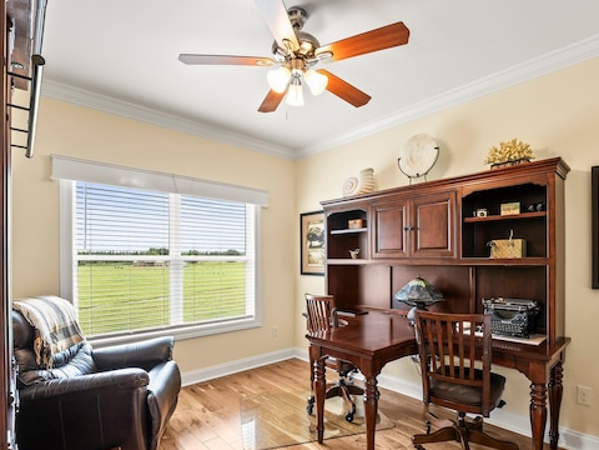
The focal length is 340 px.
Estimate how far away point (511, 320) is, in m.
2.39
